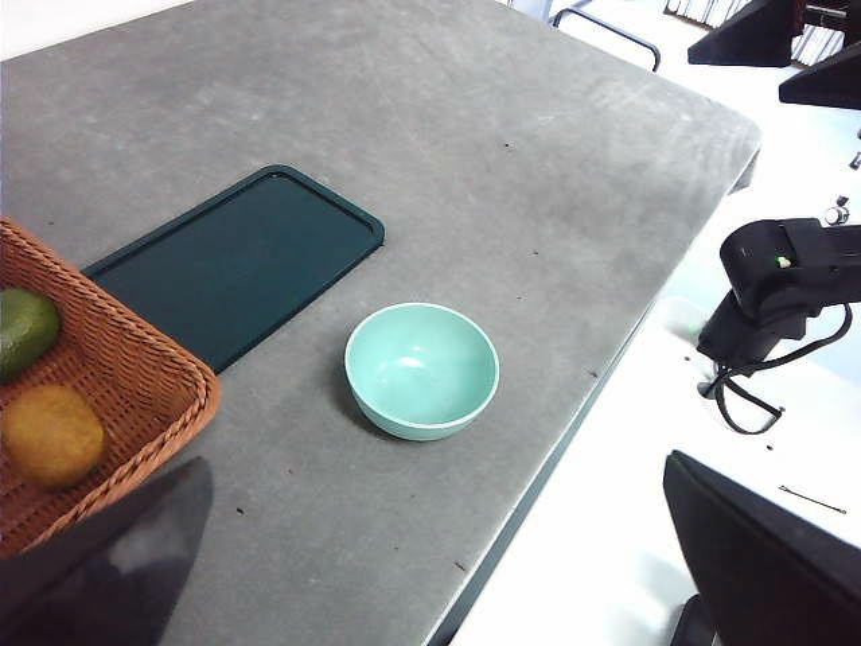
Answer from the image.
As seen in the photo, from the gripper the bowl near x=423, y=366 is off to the left.
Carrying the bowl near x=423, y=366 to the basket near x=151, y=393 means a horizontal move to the left in the frame.
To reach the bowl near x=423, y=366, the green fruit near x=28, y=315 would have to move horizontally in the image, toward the right.
